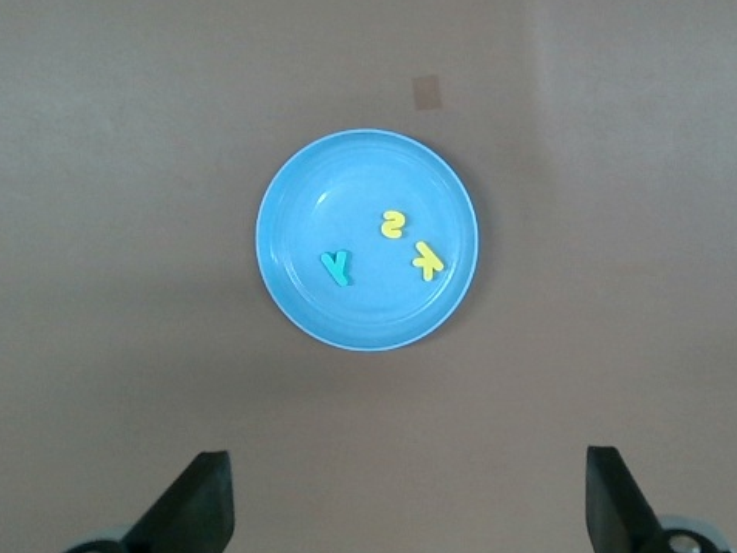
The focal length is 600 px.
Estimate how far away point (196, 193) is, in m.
0.555
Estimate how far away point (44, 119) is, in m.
0.551
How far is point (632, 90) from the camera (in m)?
0.536
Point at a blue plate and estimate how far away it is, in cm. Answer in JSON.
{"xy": [337, 254], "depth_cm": 54.8}
